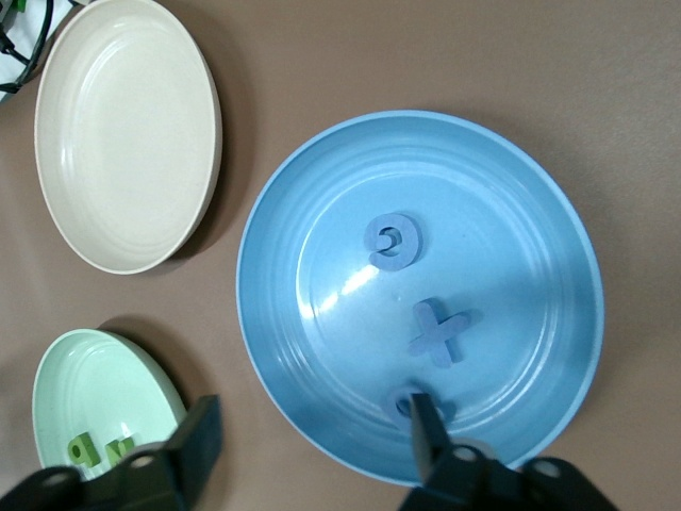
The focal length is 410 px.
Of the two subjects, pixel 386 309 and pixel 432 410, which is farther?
pixel 386 309

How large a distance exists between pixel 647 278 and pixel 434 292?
0.312 ft

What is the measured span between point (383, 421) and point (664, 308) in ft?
0.50

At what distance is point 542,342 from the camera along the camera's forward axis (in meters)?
0.20

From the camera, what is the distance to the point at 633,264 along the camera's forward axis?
0.18m

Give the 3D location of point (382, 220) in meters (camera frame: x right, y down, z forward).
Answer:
(0.021, -0.020, 0.224)

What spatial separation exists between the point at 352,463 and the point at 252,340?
9.2 centimetres

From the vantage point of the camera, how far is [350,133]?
0.685 ft

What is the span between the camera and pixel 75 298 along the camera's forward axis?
37.4cm

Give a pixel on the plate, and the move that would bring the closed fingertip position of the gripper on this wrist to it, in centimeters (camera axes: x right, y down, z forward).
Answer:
[318,362], offset (-0.4, 0.6, 9.4)

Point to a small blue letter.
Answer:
(404, 405)

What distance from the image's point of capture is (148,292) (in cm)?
33.0

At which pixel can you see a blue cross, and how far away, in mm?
[437,333], 215 mm

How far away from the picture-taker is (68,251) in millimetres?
371

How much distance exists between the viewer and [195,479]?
0.13m

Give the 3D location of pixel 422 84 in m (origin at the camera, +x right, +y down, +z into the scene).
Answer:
(0.042, -0.090, 0.215)

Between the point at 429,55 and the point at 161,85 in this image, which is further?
the point at 161,85

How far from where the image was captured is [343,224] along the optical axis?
23.5 centimetres

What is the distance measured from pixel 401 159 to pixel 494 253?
2.63 inches

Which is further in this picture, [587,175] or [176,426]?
[176,426]

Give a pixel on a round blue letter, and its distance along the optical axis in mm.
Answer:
(395,243), 226 mm
